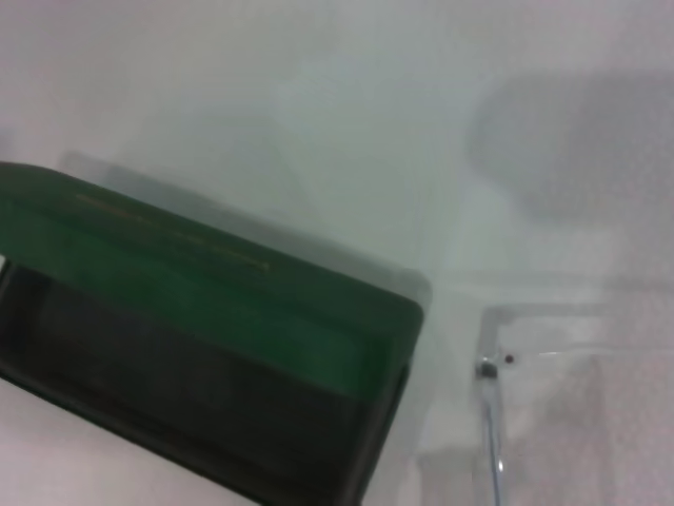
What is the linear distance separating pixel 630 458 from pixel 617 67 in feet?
0.453

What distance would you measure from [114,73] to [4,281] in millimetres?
96

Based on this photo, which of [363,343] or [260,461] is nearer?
[363,343]

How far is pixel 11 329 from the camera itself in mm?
243

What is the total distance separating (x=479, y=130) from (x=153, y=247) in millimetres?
128

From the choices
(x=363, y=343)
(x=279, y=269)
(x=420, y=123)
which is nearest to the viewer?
(x=363, y=343)

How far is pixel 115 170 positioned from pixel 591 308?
19.1cm

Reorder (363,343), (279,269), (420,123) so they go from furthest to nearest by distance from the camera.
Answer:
1. (420,123)
2. (279,269)
3. (363,343)

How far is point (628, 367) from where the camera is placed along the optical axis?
21.9cm

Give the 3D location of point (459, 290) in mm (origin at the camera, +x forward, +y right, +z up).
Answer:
(231, 42, -13)

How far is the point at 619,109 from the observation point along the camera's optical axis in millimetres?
234

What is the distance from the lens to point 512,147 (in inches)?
9.34

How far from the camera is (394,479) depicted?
0.737 feet

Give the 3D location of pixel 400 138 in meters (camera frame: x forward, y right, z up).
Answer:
(0.244, 0.022, 0.045)

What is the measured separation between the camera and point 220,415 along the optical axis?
23.3cm

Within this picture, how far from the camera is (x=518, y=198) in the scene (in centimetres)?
23.4

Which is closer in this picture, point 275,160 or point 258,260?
point 258,260

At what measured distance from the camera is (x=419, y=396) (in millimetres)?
228

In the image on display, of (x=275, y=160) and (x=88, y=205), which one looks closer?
(x=88, y=205)

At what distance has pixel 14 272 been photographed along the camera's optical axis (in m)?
0.240

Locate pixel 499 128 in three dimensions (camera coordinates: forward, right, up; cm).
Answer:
(23.9, 5.8, 4.7)

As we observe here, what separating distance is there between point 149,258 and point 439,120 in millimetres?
123

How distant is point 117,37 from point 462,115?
150 millimetres
